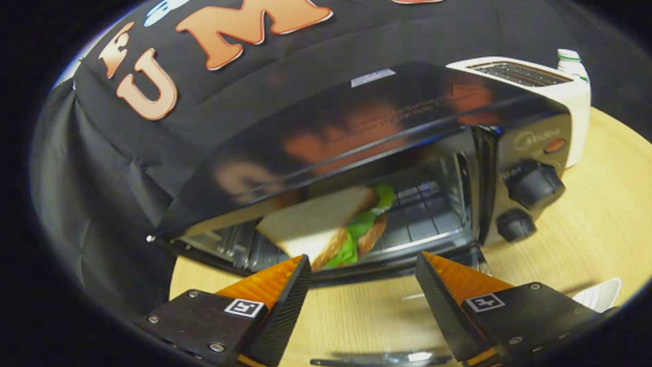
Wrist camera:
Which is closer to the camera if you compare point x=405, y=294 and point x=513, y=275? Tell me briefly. It looks like point x=513, y=275 is nearer.
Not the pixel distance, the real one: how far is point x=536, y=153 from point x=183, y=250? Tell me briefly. Roughly 32.7 centimetres.
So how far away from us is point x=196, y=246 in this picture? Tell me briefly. It's about 23.2 centimetres away.
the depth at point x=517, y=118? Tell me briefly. It's 7.4 centimetres away.
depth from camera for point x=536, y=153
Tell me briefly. Maybe 8.1 centimetres.
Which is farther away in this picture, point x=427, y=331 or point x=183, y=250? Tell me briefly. Point x=183, y=250 is more distant.
